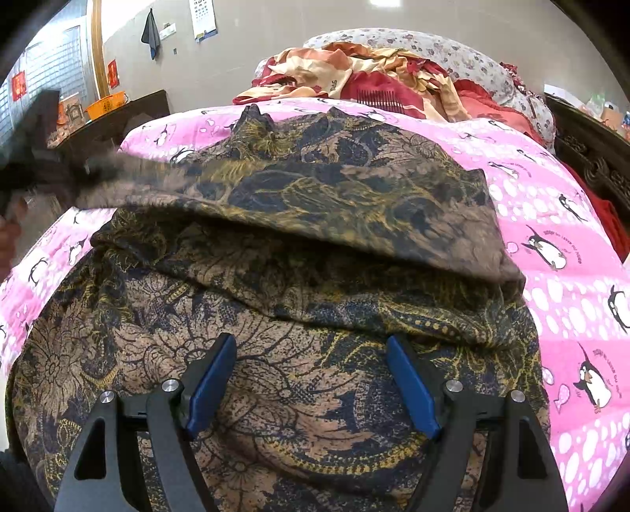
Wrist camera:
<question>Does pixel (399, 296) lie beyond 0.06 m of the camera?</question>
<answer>Yes.</answer>
